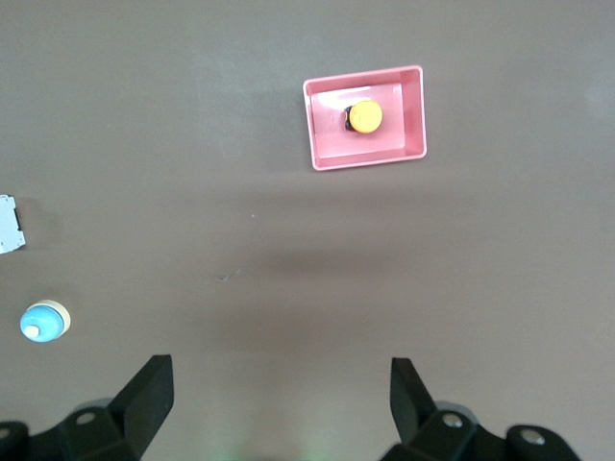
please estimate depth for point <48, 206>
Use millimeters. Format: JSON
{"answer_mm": 550}
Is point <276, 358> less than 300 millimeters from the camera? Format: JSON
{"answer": false}
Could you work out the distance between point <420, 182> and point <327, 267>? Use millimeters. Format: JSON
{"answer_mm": 189}
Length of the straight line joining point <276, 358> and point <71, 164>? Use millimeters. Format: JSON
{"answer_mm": 431}
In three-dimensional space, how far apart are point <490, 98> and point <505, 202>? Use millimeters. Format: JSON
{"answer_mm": 153}
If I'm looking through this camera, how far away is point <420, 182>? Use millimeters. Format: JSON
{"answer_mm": 547}
